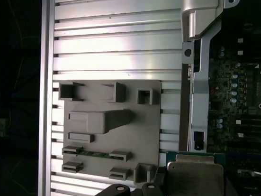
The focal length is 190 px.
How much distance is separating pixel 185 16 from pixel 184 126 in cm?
19.0

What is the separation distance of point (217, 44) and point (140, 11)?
0.538 ft

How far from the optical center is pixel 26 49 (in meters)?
1.460

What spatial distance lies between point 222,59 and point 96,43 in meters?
0.252

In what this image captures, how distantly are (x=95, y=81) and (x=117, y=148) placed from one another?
0.148 m

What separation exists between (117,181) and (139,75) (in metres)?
0.223

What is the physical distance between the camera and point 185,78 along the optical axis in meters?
0.334

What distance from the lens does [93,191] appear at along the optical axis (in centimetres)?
39.7

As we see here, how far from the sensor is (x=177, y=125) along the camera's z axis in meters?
0.350

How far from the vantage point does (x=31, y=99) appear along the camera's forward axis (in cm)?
144.4

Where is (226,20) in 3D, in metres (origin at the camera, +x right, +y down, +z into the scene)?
(0.131, -0.106, 0.254)

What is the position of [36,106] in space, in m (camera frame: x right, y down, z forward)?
(-0.712, 0.069, 1.431)

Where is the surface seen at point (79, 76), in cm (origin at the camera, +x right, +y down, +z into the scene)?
(-11.1, -4.8, 41.8)

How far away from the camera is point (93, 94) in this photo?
1.315 ft

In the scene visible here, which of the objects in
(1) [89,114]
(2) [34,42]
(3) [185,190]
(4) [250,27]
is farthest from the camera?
(2) [34,42]

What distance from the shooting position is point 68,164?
15.36 inches

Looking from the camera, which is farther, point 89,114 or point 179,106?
point 179,106

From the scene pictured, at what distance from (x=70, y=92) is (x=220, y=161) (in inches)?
13.67

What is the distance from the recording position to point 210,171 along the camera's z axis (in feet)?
0.388

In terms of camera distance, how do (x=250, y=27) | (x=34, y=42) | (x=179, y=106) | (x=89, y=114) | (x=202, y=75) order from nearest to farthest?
1. (x=202, y=75)
2. (x=89, y=114)
3. (x=250, y=27)
4. (x=179, y=106)
5. (x=34, y=42)

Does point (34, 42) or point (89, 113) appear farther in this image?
point (34, 42)

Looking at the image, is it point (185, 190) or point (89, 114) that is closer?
point (185, 190)

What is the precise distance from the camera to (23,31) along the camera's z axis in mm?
1468
